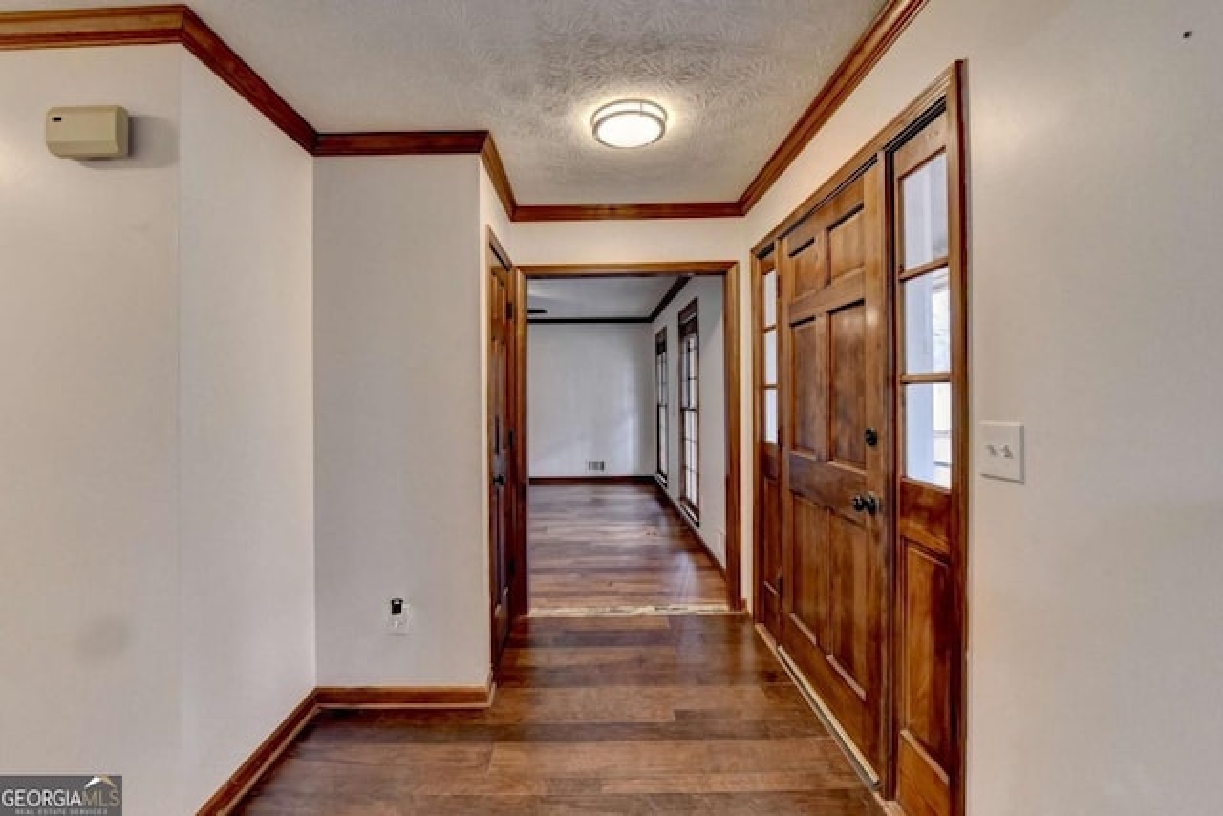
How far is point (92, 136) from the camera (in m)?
1.50
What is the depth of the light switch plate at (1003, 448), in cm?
121.8
